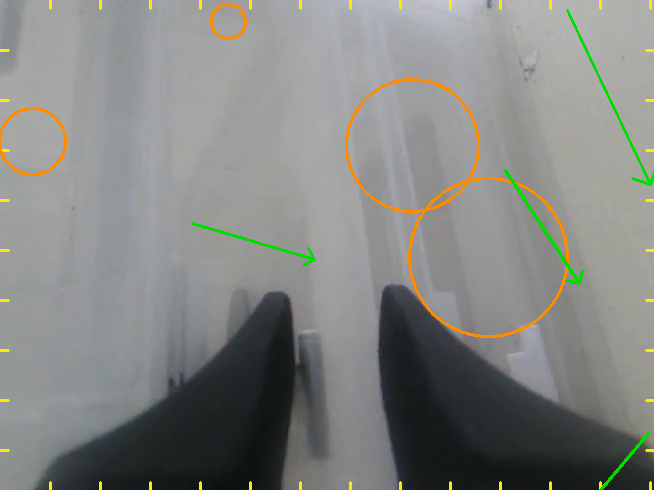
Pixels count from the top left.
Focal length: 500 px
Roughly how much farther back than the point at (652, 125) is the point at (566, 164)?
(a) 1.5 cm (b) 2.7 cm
b
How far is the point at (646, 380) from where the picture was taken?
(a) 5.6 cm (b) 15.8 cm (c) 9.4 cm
b
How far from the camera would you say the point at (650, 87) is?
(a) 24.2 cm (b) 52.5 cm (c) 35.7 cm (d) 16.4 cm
d
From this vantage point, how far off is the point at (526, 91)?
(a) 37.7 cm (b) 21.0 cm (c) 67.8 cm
b
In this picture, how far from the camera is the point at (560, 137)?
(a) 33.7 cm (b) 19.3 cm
b
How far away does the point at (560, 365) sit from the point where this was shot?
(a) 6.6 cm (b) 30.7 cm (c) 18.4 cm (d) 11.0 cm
c
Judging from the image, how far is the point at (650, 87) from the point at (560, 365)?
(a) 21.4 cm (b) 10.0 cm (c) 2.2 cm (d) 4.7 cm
b
